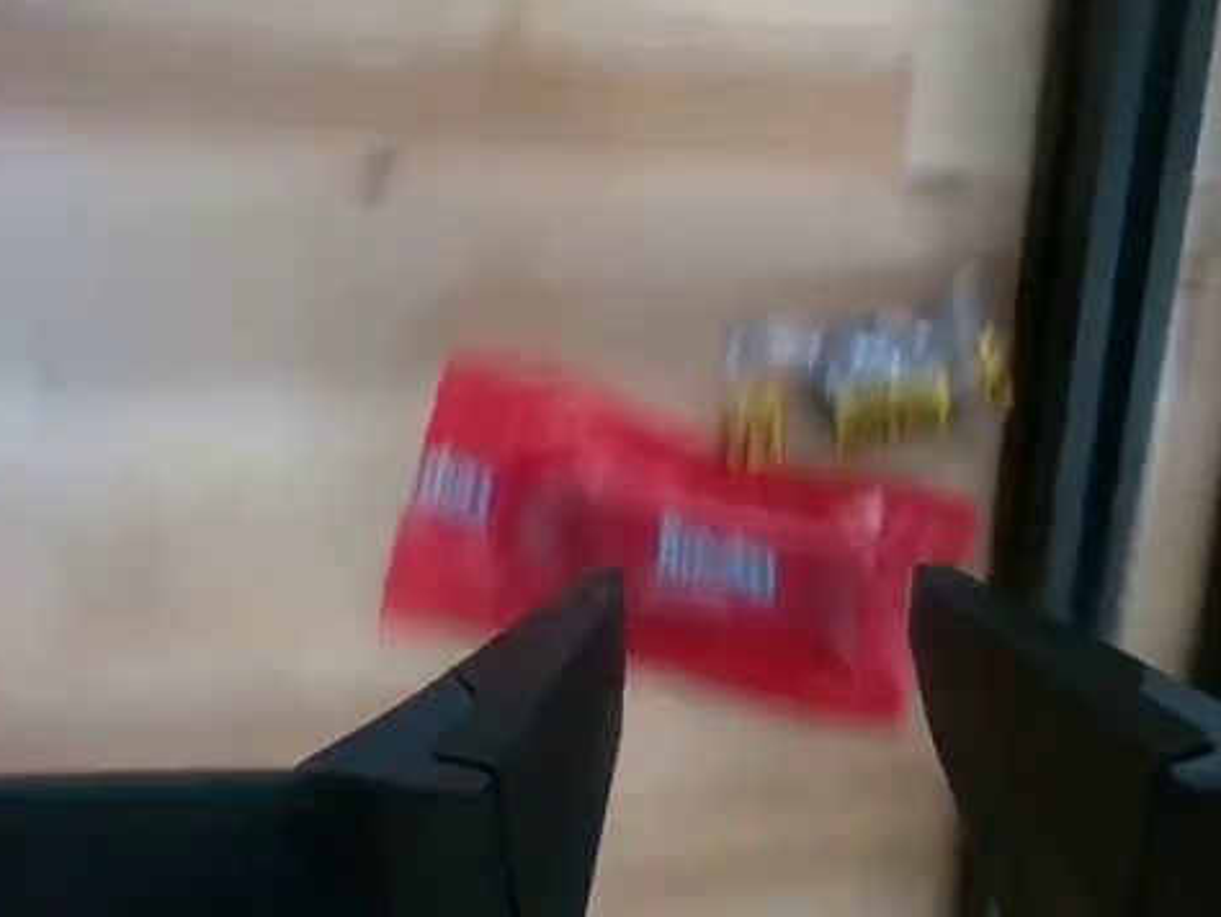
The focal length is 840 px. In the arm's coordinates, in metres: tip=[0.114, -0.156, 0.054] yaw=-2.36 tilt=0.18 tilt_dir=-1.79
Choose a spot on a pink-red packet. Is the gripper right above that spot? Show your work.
Pink-red packet: at (663, 562)
Spot straight below the gripper: (712, 472)
Offset right in the picture ~ -0.010 m
Offset up in the picture ~ -0.018 m
Picture right, in the arm's axes = (cos(yaw), sin(yaw)) = (cos(-2.36), sin(-2.36)) = (-0.710, -0.704)
Picture up, in the arm's axes = (-sin(yaw), cos(yaw)) = (0.704, -0.710)
Move = offset right * picture right + offset up * picture up = -0.010 * (-0.710, -0.704) + (-0.018) * (0.704, -0.710) = (-0.006, 0.020) m
Target = tip + move = (0.114, -0.156) + (-0.006, 0.020) = (0.108, -0.136) m
Distance to move = sqrt((-0.006)**2 + 0.020**2) = 0.021 m
Lined up (within 0.02 m)? 0.021 >= 0.02, so no
